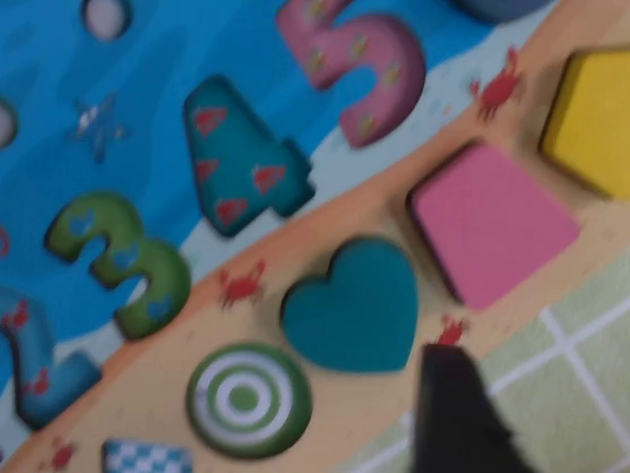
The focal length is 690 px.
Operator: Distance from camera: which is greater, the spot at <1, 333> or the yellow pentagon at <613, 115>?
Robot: the spot at <1, 333>
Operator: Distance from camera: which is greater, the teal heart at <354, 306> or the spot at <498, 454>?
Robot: the teal heart at <354, 306>
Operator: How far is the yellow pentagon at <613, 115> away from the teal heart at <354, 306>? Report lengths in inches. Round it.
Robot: 3in
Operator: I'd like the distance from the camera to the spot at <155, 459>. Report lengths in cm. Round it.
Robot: 20cm
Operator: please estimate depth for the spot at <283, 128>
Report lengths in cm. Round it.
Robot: 18cm
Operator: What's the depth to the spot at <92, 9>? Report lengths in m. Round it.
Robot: 0.17m
